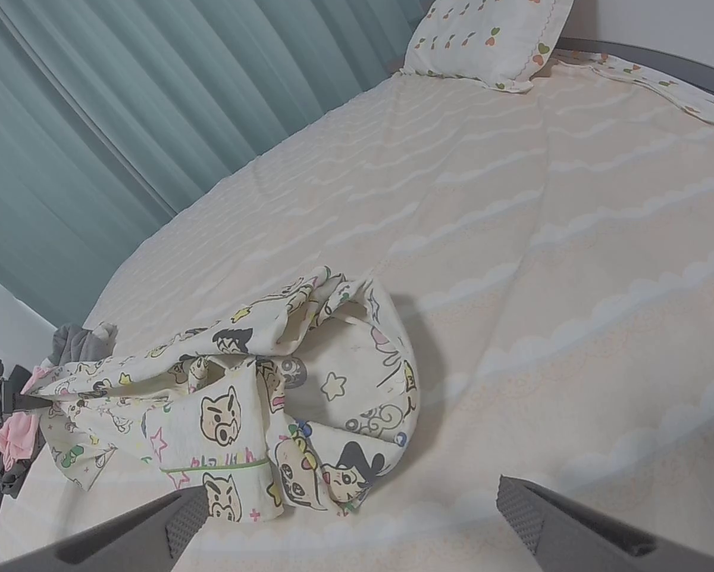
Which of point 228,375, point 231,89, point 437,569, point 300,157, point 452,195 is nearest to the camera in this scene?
point 437,569

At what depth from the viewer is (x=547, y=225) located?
9.05 inches

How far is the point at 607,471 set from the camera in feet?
0.354

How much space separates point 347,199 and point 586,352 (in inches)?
14.19

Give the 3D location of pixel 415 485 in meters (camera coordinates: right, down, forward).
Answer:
(0.034, 0.110, 0.148)

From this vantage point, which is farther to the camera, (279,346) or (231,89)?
(231,89)

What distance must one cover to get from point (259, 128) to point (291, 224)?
1.210 metres

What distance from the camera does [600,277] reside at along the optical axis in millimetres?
179

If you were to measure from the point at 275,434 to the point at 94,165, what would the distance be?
1938 mm

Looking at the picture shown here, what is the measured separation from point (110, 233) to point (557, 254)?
214.9 centimetres

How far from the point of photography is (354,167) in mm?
523

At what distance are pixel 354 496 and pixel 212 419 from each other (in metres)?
0.125

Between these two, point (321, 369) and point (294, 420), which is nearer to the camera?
point (294, 420)

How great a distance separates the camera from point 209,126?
1.354 m

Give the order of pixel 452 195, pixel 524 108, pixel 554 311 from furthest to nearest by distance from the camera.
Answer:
pixel 524 108 → pixel 452 195 → pixel 554 311

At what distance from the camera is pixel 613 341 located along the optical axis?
0.490 feet

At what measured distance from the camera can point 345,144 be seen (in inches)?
26.21

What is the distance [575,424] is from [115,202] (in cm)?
207.1

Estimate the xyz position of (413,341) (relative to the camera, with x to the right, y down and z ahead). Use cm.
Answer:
(4.2, 4.0, 22.2)

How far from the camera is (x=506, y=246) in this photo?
0.791ft

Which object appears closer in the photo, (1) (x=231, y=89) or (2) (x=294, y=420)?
(2) (x=294, y=420)

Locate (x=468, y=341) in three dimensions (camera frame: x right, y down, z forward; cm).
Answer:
(7.6, 3.6, 20.0)

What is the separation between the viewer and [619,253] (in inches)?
7.23
